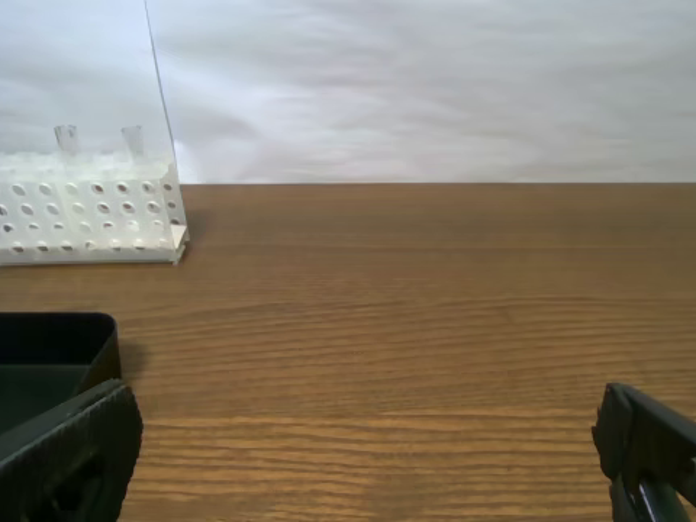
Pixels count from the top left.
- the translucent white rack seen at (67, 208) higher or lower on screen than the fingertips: Higher.
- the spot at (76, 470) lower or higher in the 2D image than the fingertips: Lower.
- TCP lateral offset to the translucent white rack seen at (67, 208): Left: 0.291 m.
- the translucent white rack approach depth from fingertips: 0.296 m.
